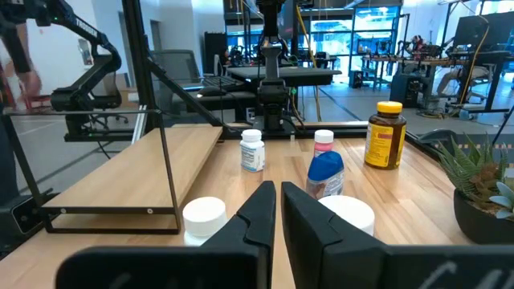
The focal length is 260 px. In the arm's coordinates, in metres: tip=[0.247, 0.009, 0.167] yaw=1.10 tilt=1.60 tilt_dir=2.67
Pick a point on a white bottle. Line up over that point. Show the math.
White bottle: at (252, 144)
Spot straight below the gripper: below the picture
Error right in the picture ≈ -0.016 m
Error up in the picture ≈ 0.418 m
Picture right, in the arm's axes = (cos(yaw), sin(yaw)) = (cos(1.10), sin(1.10)) = (0.454, 0.891)
Picture up, in the arm's axes = (-sin(yaw), cos(yaw)) = (-0.891, 0.454)
Move = error right × picture right + error up × picture up = -0.016 × (0.454, 0.891) + 0.418 × (-0.891, 0.454) = (-0.380, 0.176) m
Target = tip + move = (0.247, 0.009) + (-0.380, 0.176) = (-0.133, 0.185) m
Distance to move = √((-0.380)² + 0.176²) = 0.419 m
Already lined up (within 0.02 m)? 0.419 ≥ 0.02, so no
